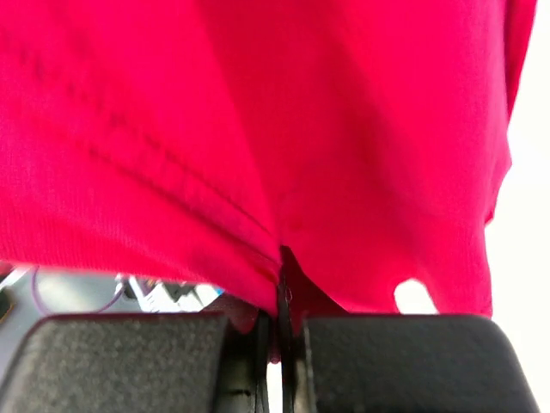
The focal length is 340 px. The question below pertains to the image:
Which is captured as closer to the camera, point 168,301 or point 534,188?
point 534,188

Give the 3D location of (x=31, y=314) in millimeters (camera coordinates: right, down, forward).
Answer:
(-477, 201, 642)

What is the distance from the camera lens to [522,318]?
0.331 meters

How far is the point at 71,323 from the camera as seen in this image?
0.034 meters

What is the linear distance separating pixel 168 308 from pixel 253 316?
0.477m

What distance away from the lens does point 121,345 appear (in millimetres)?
32

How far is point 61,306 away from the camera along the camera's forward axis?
61.7cm

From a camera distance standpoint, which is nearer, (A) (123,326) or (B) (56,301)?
(A) (123,326)

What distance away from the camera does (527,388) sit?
0.097 feet

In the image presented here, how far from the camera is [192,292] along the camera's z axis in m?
0.510

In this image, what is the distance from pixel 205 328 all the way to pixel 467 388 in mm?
28

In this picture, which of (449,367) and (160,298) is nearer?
(449,367)

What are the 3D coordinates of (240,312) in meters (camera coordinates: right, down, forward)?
(-0.009, 0.024, 0.079)

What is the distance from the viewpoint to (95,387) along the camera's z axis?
0.030m

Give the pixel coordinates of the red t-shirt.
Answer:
[284, 129]

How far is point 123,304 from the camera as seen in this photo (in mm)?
556

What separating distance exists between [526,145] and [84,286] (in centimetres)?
72.9
